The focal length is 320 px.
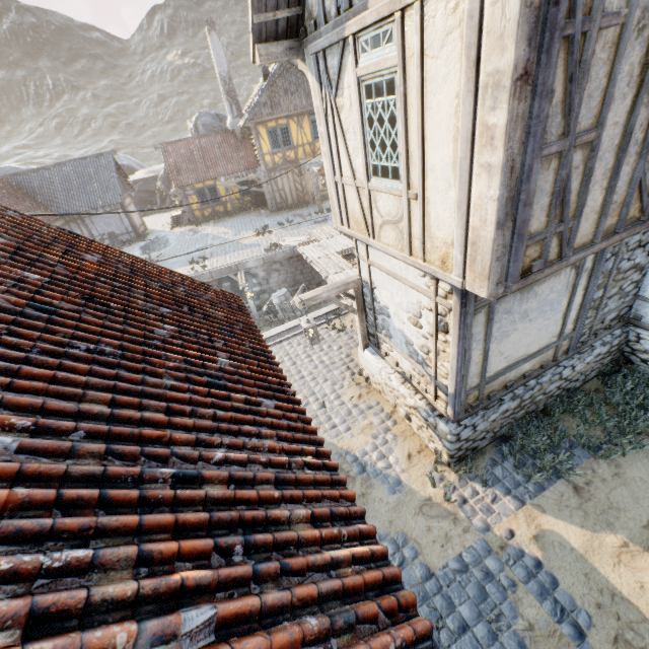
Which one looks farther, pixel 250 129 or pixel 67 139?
pixel 67 139

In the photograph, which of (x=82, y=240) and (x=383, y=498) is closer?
(x=82, y=240)

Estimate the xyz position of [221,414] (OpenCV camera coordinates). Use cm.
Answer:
(-104, 90, 327)

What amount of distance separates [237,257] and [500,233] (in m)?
16.6

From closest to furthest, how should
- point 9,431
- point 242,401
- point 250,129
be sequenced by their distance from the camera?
point 9,431, point 242,401, point 250,129

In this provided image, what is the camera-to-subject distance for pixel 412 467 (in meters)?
6.48

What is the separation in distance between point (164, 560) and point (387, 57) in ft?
16.9

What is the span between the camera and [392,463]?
6.63 meters

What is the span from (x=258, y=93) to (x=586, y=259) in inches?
954

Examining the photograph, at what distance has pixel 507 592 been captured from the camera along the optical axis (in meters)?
4.71

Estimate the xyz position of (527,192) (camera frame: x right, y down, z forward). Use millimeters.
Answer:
(2018, -1313, 3221)

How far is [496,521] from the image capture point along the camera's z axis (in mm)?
5461

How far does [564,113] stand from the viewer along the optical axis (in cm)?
301

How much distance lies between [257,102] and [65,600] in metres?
24.4

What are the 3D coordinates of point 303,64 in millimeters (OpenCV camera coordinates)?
(-365, -4568, 5699)

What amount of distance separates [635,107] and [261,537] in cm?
534

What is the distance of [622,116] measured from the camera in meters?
3.37

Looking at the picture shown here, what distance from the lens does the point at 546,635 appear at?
4297mm

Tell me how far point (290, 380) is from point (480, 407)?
499 cm

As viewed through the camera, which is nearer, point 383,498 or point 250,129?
point 383,498

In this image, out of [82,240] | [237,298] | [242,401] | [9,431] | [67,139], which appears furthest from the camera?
[67,139]

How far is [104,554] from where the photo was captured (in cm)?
172

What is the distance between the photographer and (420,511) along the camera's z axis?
19.0 ft
